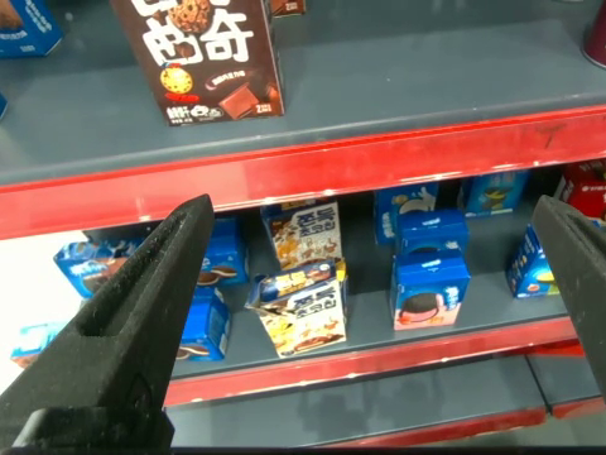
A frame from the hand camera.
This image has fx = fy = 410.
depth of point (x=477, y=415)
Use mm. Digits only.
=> 893
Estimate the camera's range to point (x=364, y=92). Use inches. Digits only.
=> 12.7
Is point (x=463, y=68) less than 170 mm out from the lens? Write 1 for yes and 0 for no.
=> 0
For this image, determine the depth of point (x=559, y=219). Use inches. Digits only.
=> 4.1
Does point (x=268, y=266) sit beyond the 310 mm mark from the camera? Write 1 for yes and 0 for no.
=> 1
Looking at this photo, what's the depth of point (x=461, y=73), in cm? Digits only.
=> 32.5
